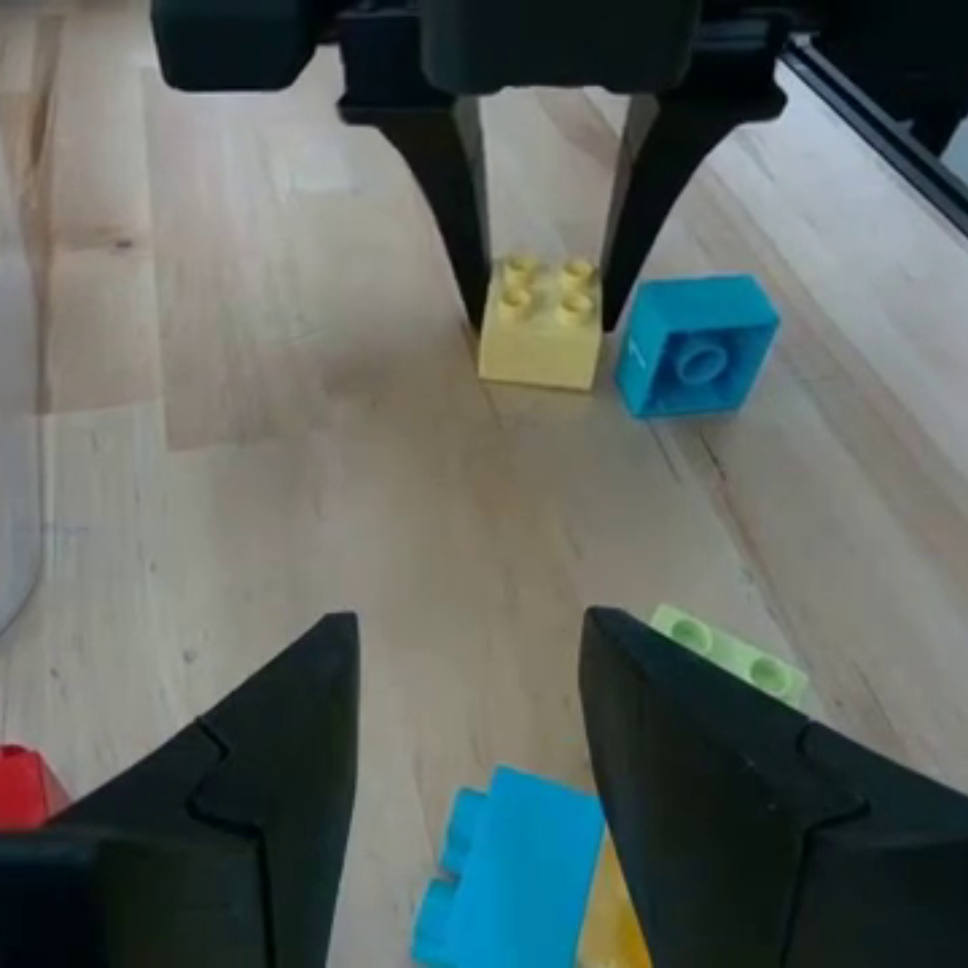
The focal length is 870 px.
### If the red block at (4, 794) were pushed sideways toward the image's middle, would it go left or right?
right

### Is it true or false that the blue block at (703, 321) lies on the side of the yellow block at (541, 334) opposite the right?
false

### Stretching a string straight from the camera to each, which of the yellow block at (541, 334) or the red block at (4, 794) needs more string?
the yellow block

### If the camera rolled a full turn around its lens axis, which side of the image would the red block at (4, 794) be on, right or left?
left

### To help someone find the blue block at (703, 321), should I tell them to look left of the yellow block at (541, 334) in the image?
no

